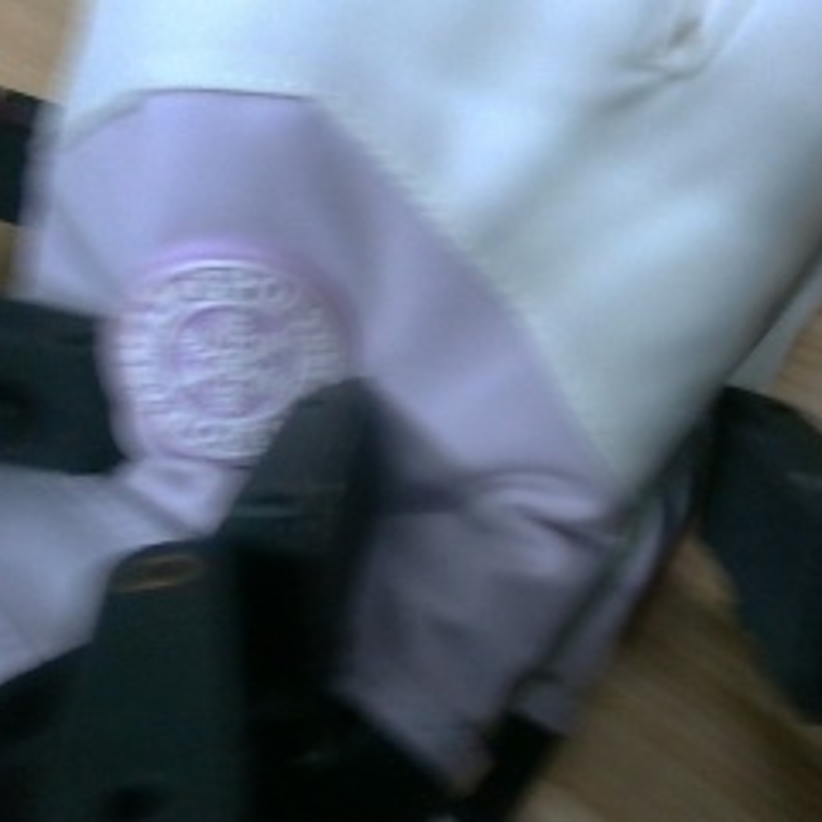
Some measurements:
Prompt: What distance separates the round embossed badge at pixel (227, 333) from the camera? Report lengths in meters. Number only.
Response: 0.088

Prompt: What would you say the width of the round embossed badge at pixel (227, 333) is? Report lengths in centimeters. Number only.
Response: 2.6

